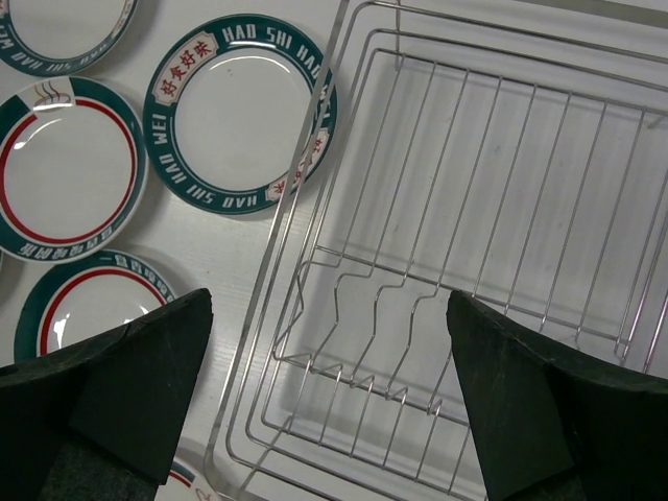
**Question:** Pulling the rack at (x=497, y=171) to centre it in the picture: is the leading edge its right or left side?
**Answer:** left

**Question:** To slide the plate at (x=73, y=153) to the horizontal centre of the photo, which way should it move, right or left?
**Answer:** right

